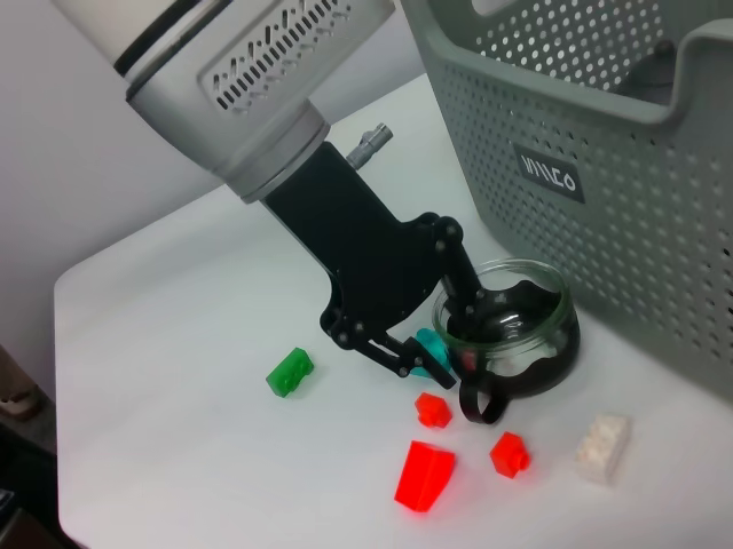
The distance from the camera to pixel (663, 183) is 0.276 m.
The photo places pixel (664, 93) at a depth of 0.479 m.
The real-world distance between pixel (659, 247) and pixel (685, 367) is approximately 0.076 m.
